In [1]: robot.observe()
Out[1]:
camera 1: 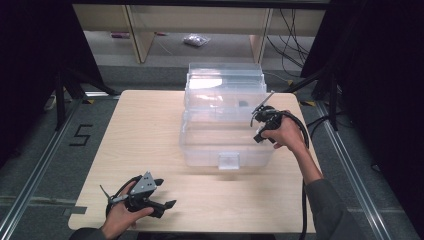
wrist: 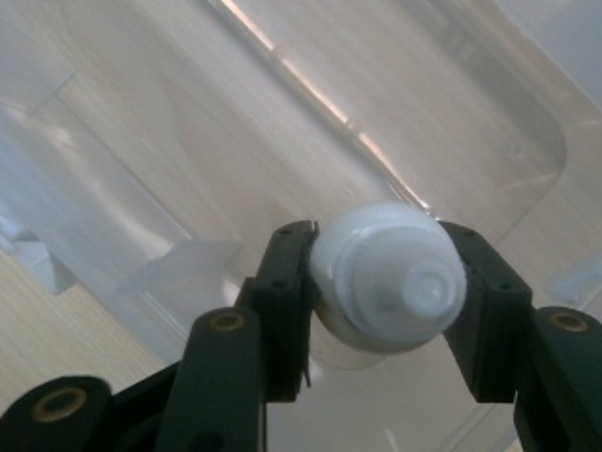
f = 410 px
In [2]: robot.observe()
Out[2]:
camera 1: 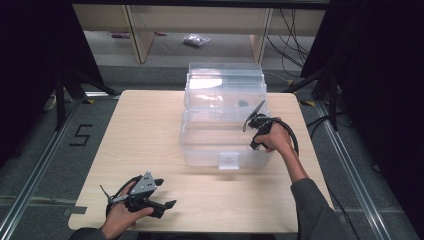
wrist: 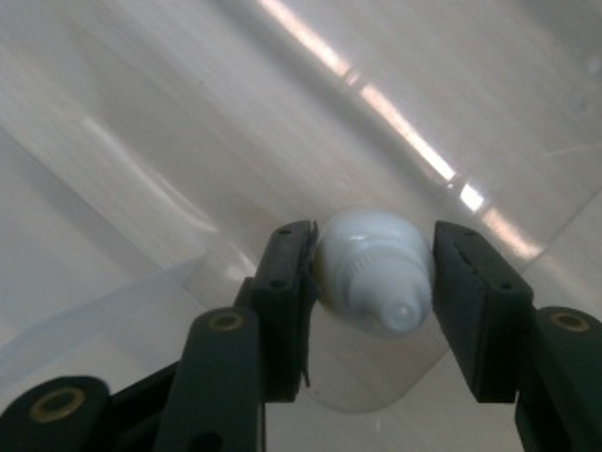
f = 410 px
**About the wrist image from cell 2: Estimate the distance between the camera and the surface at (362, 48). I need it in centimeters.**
14.5

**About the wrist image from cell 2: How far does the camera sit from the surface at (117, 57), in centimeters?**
15.2

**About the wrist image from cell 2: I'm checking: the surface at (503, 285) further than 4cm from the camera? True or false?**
True

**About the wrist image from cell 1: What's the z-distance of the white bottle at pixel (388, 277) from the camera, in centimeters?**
7.3

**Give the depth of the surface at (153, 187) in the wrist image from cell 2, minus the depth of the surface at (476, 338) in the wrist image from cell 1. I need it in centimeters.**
8.2

